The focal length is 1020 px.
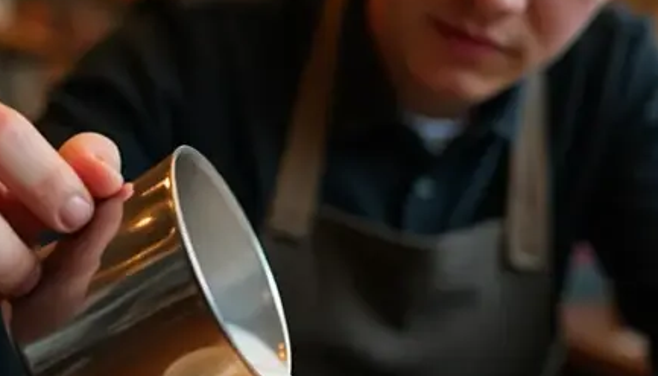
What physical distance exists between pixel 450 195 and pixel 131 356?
2.35 feet

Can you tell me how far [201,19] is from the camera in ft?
3.81

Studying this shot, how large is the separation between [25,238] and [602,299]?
2.43 metres

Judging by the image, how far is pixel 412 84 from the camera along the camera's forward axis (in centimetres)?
121

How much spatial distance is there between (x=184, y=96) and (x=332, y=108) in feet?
0.56

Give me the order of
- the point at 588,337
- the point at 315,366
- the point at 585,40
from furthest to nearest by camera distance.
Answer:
the point at 588,337 > the point at 585,40 > the point at 315,366

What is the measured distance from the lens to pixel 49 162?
1.81 ft

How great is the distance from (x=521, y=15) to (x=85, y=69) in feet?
1.47

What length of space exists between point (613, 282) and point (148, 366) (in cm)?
89

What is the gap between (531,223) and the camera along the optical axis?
1.23m

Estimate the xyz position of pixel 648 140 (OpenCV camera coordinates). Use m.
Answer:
(0.39, -0.06, 1.25)

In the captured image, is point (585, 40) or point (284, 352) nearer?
point (284, 352)

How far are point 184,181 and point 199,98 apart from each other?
0.55m

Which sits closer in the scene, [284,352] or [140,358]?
[140,358]

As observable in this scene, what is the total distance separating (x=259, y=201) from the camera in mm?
1165

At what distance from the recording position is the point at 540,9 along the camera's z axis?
1.01m

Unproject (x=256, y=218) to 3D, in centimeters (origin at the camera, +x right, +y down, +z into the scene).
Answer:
(-8, 4, 116)

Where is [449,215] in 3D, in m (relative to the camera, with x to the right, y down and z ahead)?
(0.14, 0.03, 1.23)

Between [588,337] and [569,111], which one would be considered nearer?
[569,111]

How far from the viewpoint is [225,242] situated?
0.69 metres

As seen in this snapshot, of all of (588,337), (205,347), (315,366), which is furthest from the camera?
(588,337)

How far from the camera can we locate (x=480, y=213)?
1248 mm

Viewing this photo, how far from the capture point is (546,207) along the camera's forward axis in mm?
1248
